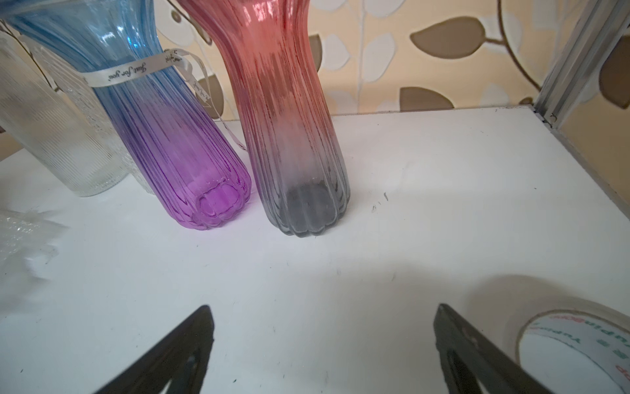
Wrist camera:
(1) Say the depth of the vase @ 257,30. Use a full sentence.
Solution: The depth of the vase @ 257,30 is 0.132m.
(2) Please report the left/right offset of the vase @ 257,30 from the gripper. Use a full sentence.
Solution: The side offset from the fingertips to the vase @ 257,30 works out to 0.038m to the left.
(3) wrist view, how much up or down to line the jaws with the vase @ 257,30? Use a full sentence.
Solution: Relative to where the jaws point in the wrist view, the vase @ 257,30 is 0.110m up.
